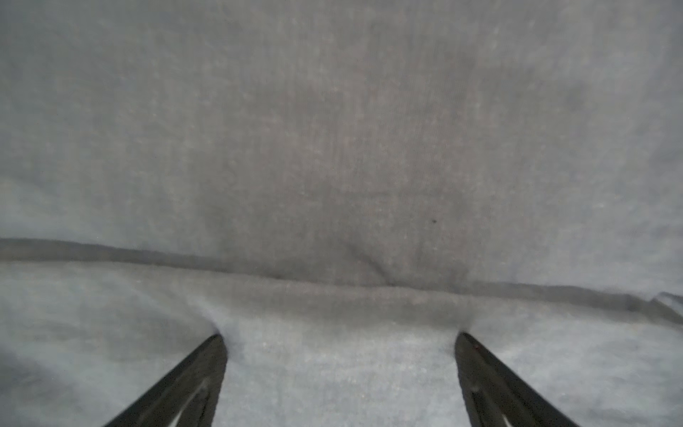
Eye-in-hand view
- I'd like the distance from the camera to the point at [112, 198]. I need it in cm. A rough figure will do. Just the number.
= 8
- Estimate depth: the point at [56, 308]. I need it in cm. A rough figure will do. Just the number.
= 9
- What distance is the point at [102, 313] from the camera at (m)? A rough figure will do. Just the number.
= 0.09
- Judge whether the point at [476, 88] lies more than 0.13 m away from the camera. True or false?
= false
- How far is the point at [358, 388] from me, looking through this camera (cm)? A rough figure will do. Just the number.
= 10
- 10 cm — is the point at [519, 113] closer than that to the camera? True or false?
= true
